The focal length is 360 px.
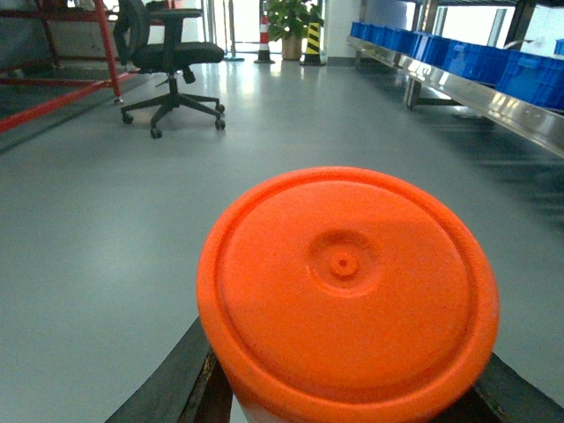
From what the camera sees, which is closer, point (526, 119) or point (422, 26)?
point (526, 119)

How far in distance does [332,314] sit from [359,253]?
0.012 meters

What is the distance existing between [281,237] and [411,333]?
1.10 inches

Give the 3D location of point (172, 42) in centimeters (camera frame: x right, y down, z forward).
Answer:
(-58.8, -88.4, 176.8)

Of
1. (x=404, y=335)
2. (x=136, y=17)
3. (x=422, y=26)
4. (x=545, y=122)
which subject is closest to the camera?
(x=404, y=335)

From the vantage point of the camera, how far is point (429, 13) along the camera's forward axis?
2.272 metres

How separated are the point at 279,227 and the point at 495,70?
187.8 cm

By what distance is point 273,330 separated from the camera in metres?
0.061

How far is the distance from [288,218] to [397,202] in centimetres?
2.1

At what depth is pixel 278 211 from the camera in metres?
0.066

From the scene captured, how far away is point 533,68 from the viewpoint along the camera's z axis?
4.137ft

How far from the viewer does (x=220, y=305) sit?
2.44 inches

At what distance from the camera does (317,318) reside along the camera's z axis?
6.2 centimetres

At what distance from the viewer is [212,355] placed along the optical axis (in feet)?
0.222

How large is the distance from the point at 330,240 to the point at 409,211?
1.6 centimetres

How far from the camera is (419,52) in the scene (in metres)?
2.132

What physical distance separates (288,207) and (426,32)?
2711 mm

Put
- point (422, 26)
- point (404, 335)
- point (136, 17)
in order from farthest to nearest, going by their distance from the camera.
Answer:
point (422, 26), point (136, 17), point (404, 335)

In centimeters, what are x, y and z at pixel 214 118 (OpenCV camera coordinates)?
(-48.7, -65.2, 229.9)

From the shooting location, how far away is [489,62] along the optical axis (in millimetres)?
1556

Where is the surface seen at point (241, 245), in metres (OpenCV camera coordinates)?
(-0.009, 0.005, 0.064)

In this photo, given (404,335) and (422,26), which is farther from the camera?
(422,26)

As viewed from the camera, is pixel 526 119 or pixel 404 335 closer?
pixel 404 335
